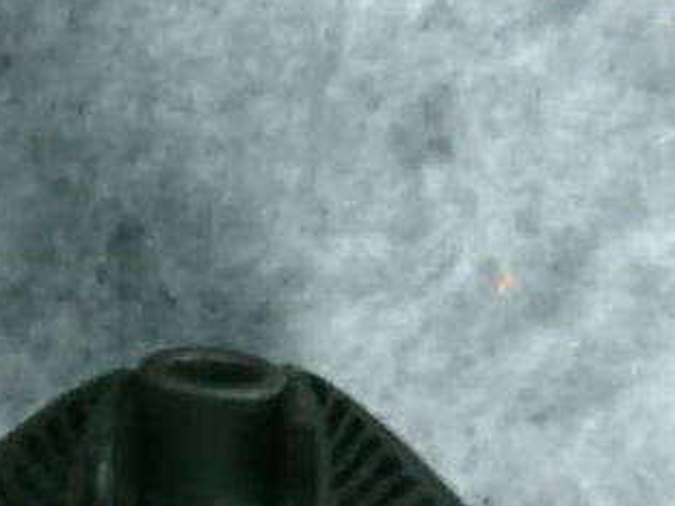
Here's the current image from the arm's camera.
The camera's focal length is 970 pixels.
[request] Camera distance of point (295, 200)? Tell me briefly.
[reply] The depth is 13.6 centimetres.
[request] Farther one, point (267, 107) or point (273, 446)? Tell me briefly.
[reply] I'd go with point (267, 107).
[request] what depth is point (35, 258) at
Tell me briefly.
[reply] 14.2 centimetres, roughly.
